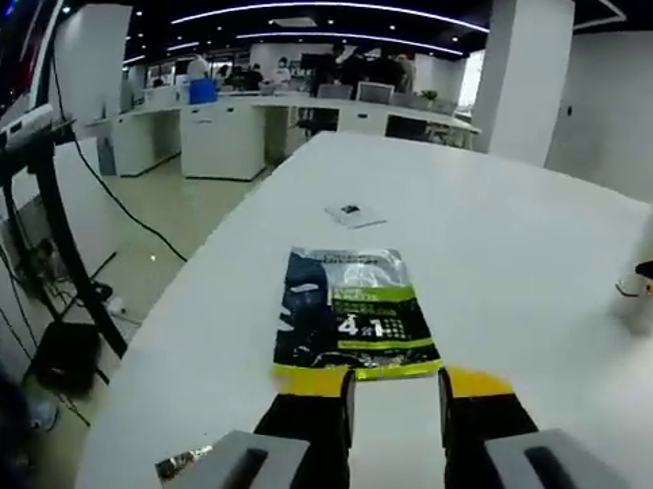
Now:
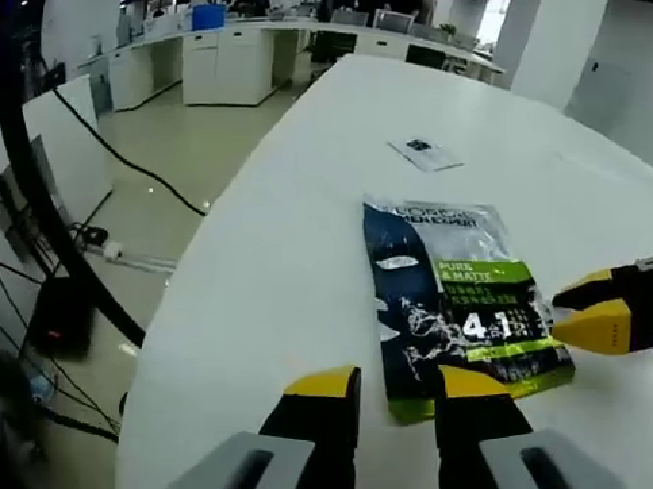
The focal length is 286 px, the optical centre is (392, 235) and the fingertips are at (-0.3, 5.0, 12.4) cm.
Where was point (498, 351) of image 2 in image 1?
[366, 345]
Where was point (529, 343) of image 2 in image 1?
[398, 342]
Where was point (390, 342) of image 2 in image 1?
[284, 335]
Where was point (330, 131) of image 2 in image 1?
[283, 201]
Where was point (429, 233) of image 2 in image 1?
[333, 269]
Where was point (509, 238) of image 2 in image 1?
[404, 271]
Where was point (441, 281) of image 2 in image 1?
[331, 299]
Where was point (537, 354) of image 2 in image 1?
[404, 350]
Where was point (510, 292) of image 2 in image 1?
[391, 307]
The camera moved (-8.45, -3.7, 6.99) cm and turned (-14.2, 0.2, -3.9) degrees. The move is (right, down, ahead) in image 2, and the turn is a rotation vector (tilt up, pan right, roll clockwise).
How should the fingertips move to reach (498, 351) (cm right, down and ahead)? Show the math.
Same point in image 1: (366, 345)
Lens distortion: too large to triangulate
Depth ~ 14.4 cm
Right of the camera ~ 6.0 cm
Down from the camera ~ 6.6 cm
From the fingertips = (right, down, depth) - fingertips = (6.0, 6.6, 14.4) - (-0.3, 5.0, 12.4) = (6.3, 1.6, 2.0) cm
Is that point where the fingertips would close? no
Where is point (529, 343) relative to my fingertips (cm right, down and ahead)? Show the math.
Same point in image 1: (398, 342)
Lens distortion: too large to triangulate
Depth ~ 15.1 cm
Right of the camera ~ 8.3 cm
Down from the camera ~ 6.6 cm
From the fingertips = (right, down, depth) - fingertips = (8.3, 6.6, 15.1) - (-0.3, 5.0, 12.4) = (8.6, 1.6, 2.7) cm
Is that point where the fingertips would close? no
